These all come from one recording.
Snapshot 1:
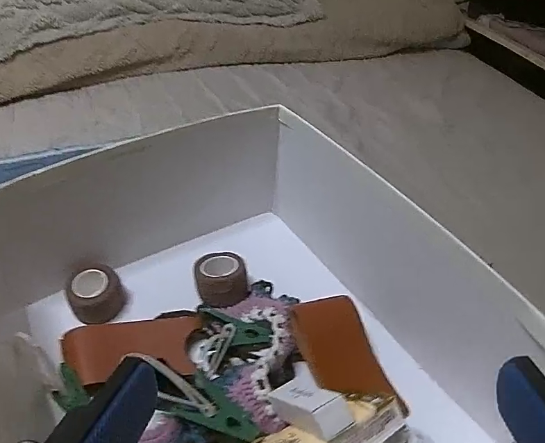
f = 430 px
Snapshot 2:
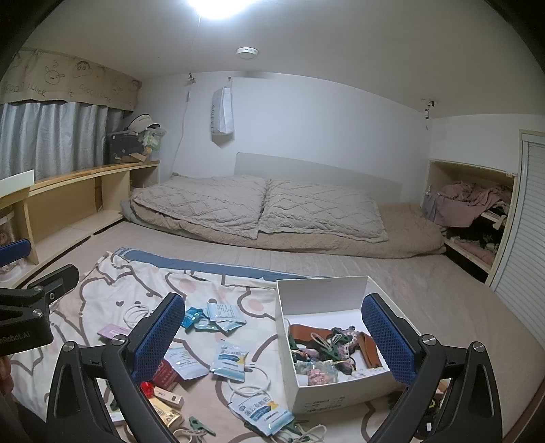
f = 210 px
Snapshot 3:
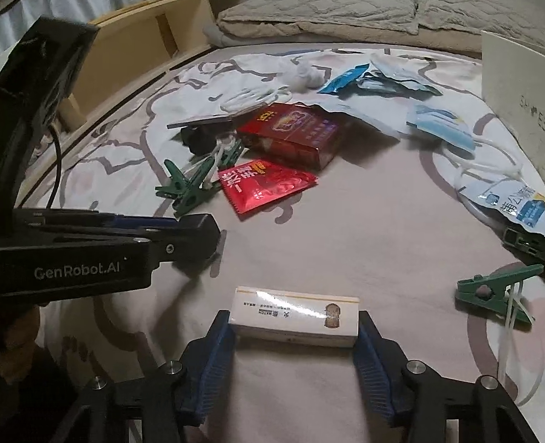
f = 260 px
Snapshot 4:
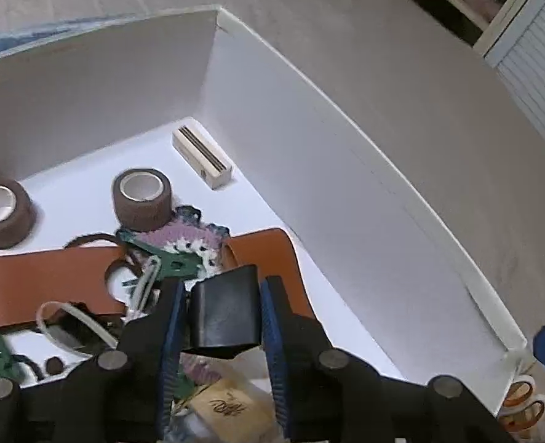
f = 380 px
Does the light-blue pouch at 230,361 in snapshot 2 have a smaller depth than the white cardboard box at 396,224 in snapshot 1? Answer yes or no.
No.

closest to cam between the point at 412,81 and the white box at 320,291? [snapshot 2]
The white box at 320,291.

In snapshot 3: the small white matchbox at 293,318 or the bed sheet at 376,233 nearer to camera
The small white matchbox.

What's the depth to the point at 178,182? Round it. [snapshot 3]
Around 22 centimetres.

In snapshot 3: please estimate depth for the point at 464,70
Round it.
Around 31 centimetres.

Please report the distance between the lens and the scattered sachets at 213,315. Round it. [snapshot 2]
Around 47 centimetres.

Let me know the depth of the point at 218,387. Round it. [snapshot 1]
Around 25 centimetres.

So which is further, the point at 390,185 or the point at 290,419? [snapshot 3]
The point at 390,185.

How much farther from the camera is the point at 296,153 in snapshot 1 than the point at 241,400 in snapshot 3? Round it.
26 centimetres.

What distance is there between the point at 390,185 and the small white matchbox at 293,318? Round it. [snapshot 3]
Around 12 centimetres.

